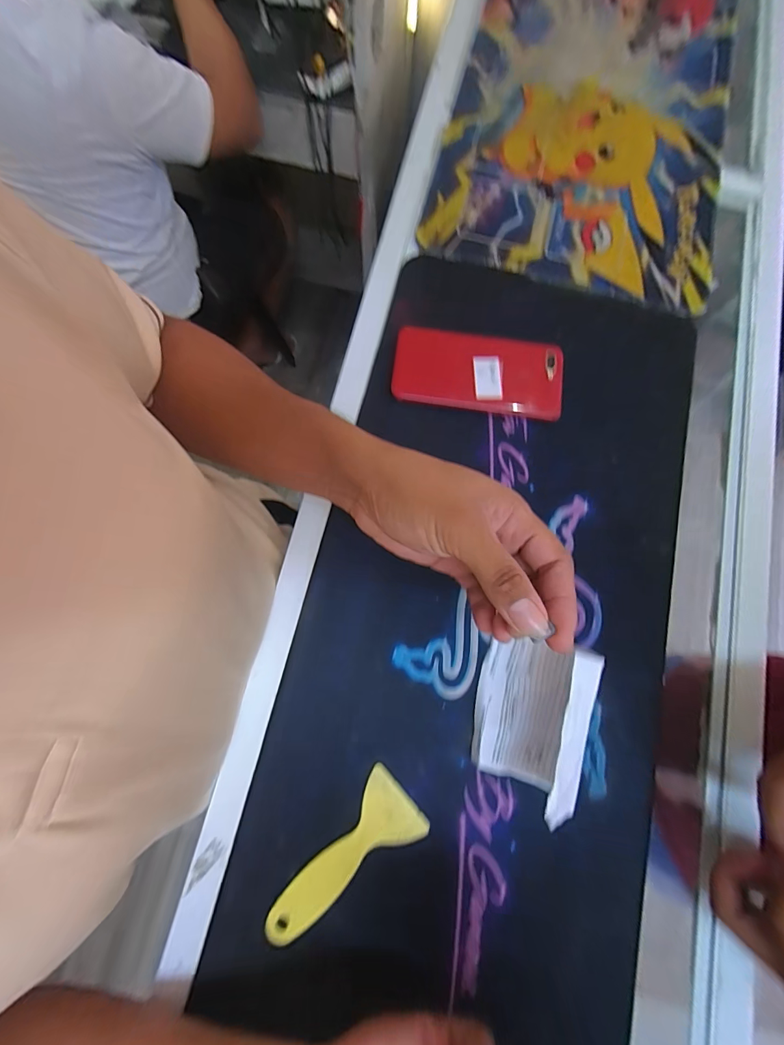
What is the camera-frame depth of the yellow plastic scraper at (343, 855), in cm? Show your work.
Opposite edges: (397, 780), (275, 947)
Real size across the view ≈ 14.8 cm
Apparent size = √((397 - 275)² + (947 - 780)²) = 207 px
Focal length ≈ 390 px
Distance from the camera = focal length × real size / apparent size = 390 × 14.8 / 207 = 27.9 cm
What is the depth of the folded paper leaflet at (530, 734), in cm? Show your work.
Opposite edges: (586, 651), (550, 831)
Real size across the view ≈ 13.0 cm
Apparent size = √((586 - 550)² + (831 - 651)²) = 184 px
Distance from the camera = focal length × real size / apparent size = 390 × 13.0 / 184 = 27.6 cm
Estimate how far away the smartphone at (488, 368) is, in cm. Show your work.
Opposite edges: (394, 361), (562, 385)
Real size across the view ≈ 15.6 cm
Apparent size = √((562 - 394)² + (385 - 361)²) = 170 px
Distance from the camera = focal length × real size / apparent size = 390 × 15.6 / 170 = 35.8 cm
